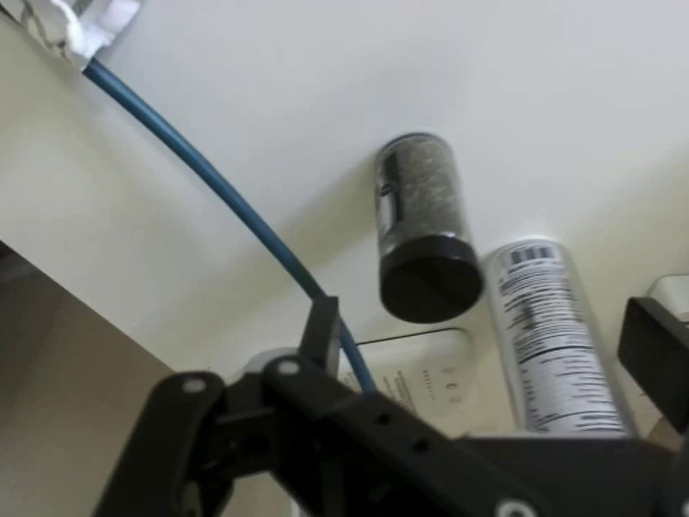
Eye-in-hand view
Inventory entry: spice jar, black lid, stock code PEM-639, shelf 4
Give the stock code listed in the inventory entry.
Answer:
The stock code listed is PEM-639.
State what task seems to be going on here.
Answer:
The gripper seems to be positioned to pick up one of the items on the white surface.
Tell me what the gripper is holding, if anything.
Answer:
Nothing that can be seen
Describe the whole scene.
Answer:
A black gripper reaches over a white surface that holds a clear jar with a black lid and a white cylinder covered in printed text. A blue cable runs from the upper left down toward the gripper, and a white device with small printed markings lies partly behind the gripper.
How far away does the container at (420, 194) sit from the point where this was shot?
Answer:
around 233 mm
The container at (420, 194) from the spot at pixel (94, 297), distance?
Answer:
around 252 mm
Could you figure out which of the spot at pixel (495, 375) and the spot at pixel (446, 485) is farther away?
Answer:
the spot at pixel (495, 375)
